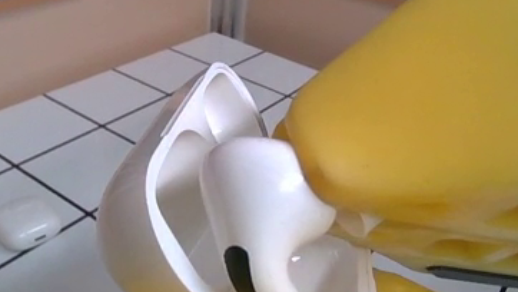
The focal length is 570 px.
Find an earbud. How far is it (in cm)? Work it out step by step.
Location: (264, 208)
Endpoints: (223, 255), (331, 224)
Size in the image = sqrt((331 - 223)^2 + (255 - 224)^2) = 112 px
Real size: about 1.4 cm
Depth = focal length * real size / size in the image = 570 * 1.4 / 112 = 7.1 cm
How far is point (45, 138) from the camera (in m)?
0.552
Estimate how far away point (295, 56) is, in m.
0.847
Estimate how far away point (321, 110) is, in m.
0.071
